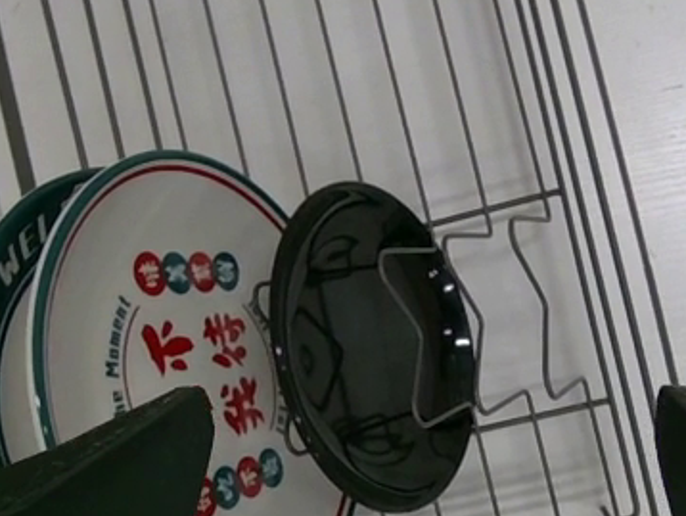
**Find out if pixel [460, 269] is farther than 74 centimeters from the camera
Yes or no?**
no

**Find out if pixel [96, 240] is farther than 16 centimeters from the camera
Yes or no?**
yes

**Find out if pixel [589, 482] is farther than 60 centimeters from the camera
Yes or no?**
no

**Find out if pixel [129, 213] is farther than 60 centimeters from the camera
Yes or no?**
no

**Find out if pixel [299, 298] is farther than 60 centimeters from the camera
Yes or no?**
no

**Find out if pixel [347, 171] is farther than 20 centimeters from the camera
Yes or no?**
yes

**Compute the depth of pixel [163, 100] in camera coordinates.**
45.5 centimeters

